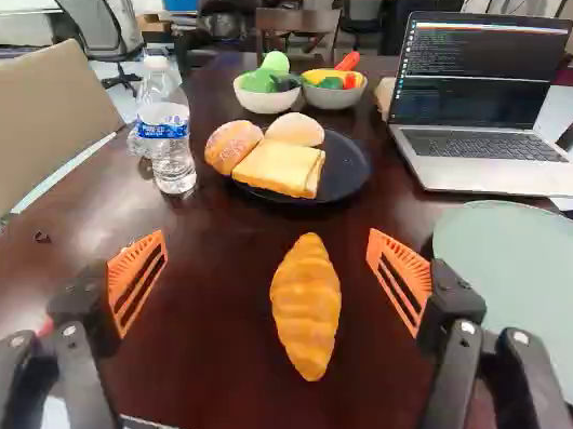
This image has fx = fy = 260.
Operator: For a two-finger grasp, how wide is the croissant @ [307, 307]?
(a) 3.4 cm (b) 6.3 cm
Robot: b
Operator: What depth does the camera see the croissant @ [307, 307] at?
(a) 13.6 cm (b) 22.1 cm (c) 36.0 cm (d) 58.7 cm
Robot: b
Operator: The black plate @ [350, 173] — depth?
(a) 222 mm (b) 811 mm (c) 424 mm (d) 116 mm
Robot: c
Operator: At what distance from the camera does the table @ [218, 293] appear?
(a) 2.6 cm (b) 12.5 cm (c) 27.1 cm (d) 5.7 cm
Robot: c
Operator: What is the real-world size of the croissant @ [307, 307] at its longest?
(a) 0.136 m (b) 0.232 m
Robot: a
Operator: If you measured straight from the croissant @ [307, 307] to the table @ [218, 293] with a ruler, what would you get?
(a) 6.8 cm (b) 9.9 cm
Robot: b
